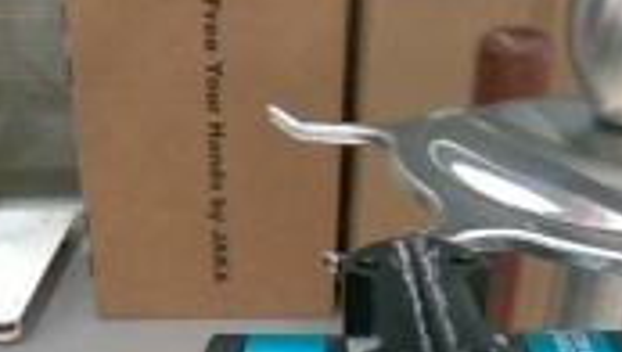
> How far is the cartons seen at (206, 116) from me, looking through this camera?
185.3 cm
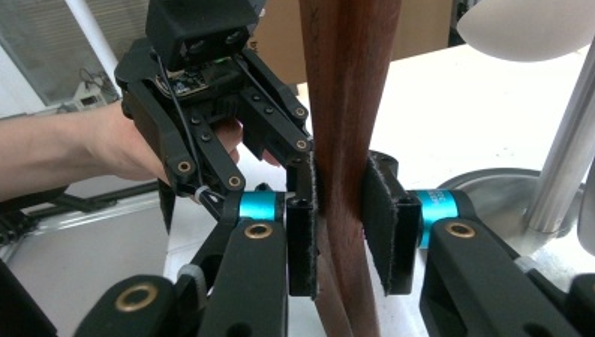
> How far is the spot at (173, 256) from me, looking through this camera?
26.0 cm
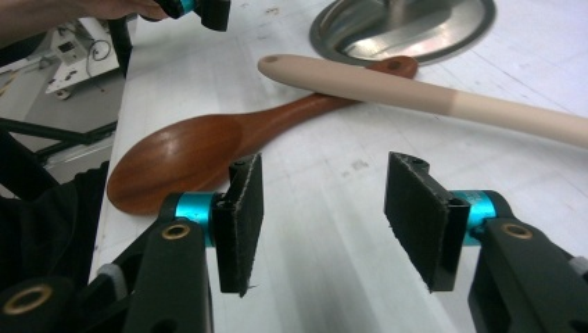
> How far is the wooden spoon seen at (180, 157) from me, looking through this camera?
19.9 cm
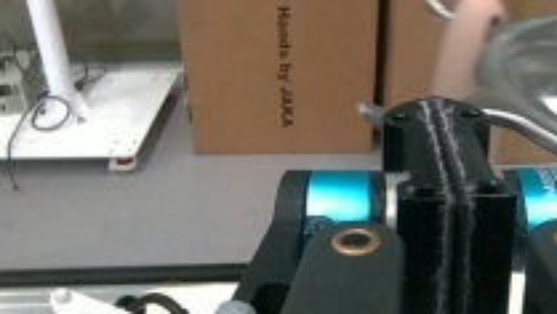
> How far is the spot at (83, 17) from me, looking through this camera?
266.5 cm
